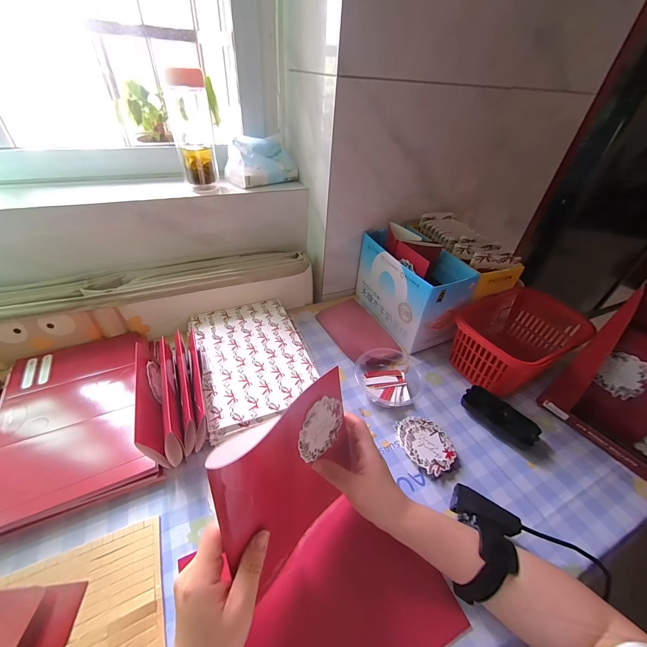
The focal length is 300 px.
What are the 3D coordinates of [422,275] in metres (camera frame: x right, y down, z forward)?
(0.172, -0.084, 0.521)

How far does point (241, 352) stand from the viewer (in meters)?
0.516

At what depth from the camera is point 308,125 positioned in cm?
55.8

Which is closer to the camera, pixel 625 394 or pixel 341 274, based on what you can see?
pixel 625 394

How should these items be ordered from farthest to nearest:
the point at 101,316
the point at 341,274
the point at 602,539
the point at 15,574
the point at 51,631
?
the point at 341,274, the point at 101,316, the point at 602,539, the point at 15,574, the point at 51,631

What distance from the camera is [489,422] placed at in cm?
46.5

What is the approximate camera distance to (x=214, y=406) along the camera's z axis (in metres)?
0.430

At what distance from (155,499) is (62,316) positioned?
337 millimetres

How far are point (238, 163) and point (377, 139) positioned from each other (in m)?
0.262

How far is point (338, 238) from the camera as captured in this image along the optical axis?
0.631 metres

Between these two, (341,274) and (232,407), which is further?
(341,274)

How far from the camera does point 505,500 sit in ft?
1.316

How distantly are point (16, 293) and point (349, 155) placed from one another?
0.608 meters

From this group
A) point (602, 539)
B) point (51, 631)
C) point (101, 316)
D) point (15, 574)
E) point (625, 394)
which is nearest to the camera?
point (51, 631)

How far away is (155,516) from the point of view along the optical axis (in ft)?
1.170

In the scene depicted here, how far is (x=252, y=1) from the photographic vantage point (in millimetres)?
527

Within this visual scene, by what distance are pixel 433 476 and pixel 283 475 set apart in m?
0.233

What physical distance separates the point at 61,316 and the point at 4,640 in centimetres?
39.5

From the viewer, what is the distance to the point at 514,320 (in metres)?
0.632

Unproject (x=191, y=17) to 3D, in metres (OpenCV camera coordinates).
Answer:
(-0.310, -0.720, 0.708)

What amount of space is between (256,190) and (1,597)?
2.134 ft

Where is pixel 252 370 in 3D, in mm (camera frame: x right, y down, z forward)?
(-116, 76, 488)

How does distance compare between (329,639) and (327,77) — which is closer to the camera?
(329,639)
